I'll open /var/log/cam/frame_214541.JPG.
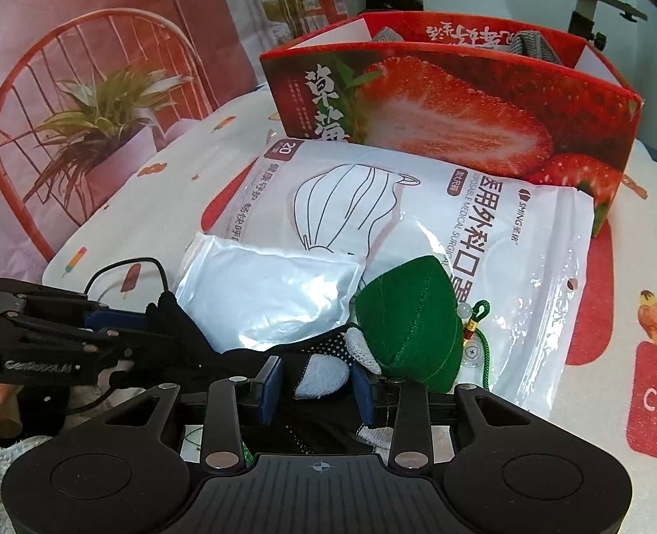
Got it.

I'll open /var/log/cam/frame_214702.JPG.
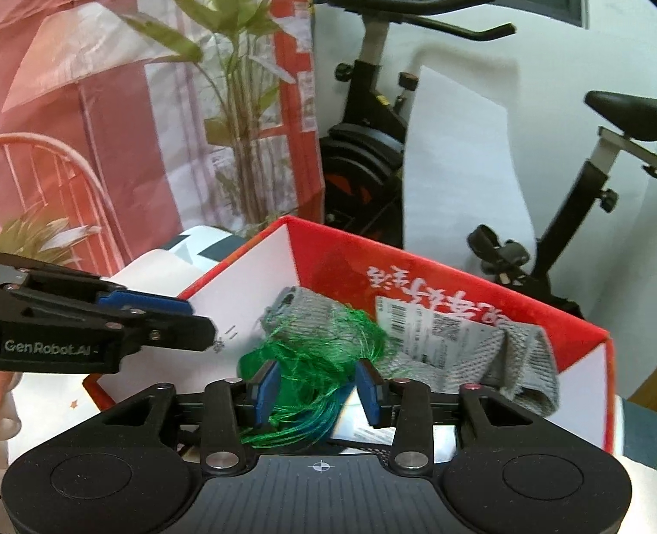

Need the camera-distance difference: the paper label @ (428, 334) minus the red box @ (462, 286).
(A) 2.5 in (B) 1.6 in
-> B
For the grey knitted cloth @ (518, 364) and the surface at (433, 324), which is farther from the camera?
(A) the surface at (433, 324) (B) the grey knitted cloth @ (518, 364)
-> A
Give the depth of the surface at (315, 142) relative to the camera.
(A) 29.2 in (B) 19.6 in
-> A
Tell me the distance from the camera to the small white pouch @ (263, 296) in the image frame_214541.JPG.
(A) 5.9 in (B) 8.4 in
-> B
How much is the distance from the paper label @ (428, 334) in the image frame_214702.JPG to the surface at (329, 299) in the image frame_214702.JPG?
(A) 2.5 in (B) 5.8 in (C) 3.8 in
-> C
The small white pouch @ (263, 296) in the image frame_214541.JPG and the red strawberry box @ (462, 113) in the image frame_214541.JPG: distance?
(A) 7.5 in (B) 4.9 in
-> A
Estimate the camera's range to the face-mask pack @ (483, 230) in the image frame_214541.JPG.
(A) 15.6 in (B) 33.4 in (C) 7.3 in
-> C
